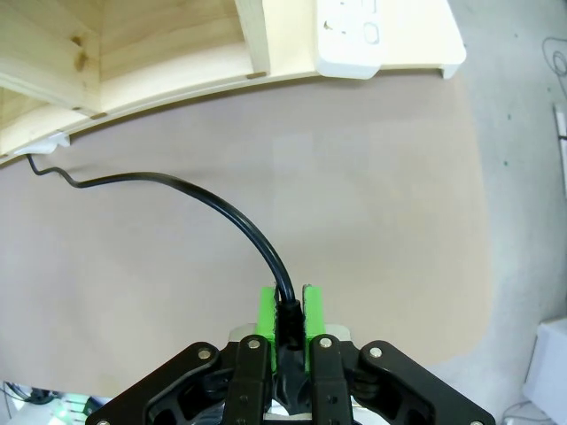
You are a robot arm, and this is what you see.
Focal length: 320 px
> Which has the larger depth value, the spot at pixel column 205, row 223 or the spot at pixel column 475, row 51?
The spot at pixel column 475, row 51.
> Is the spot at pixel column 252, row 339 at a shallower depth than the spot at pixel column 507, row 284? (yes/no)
Yes.
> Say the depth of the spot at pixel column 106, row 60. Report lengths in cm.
~30.4 cm.
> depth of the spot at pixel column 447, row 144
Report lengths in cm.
~38.0 cm.
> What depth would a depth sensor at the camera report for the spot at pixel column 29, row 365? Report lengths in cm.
~41.3 cm.
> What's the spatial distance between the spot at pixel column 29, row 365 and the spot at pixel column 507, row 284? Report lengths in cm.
~183.3 cm.
